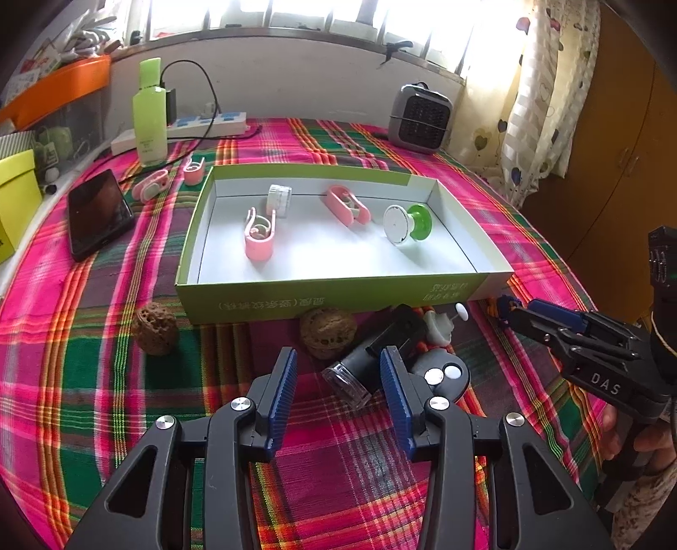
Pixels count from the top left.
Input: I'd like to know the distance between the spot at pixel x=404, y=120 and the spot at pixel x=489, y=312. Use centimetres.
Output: About 38.4 cm.
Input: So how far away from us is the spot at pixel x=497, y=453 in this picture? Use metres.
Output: About 0.058 m.
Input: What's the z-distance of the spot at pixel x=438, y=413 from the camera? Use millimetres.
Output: About 71 mm.
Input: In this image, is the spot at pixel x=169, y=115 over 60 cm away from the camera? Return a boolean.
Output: False
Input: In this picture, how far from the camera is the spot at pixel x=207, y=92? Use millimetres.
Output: About 405 mm.
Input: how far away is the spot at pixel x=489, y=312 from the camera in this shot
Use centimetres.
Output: About 19.6 cm.
